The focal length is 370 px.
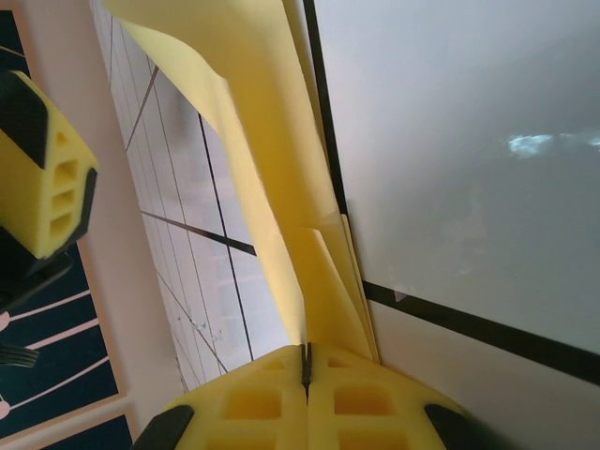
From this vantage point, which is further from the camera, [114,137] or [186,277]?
[114,137]

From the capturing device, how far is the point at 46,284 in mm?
152

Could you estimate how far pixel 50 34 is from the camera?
0.58 metres

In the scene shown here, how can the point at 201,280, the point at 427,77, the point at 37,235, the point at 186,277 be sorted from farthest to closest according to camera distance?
the point at 186,277, the point at 201,280, the point at 37,235, the point at 427,77

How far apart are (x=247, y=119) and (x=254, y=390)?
2.33 inches

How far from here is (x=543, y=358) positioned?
4.7 cm

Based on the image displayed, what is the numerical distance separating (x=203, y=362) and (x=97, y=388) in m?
0.43

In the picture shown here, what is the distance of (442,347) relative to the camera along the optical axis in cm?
6.3

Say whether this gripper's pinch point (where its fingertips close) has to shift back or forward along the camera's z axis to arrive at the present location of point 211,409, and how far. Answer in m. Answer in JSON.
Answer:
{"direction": "back", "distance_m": 0.030}

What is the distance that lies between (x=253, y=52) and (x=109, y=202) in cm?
62.9

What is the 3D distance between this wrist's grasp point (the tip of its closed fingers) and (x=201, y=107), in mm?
84

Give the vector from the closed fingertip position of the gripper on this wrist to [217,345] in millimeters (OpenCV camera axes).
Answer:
(-59, 47, 166)

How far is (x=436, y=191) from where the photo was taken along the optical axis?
0.183ft

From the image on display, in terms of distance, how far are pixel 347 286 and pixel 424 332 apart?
0.02 meters

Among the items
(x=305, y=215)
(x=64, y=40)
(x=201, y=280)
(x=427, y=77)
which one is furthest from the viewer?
(x=64, y=40)

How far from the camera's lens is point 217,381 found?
0.237 ft

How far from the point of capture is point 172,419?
60 mm

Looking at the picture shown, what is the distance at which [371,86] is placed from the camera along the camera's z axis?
0.06 meters

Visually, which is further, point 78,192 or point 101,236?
point 101,236

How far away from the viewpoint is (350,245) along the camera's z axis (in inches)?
3.09

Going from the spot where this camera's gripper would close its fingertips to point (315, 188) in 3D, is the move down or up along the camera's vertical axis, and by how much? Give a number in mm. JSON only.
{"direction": "up", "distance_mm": 43}

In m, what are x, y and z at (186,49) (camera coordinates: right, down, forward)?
(-0.030, -0.047, 0.097)

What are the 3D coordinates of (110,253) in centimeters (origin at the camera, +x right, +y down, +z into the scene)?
(-32.8, 4.2, 63.7)

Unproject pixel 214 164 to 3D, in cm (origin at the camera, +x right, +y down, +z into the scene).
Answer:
(-3.7, -2.8, 15.9)

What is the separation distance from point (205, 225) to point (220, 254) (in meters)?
0.02

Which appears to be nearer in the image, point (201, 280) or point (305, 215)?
point (305, 215)
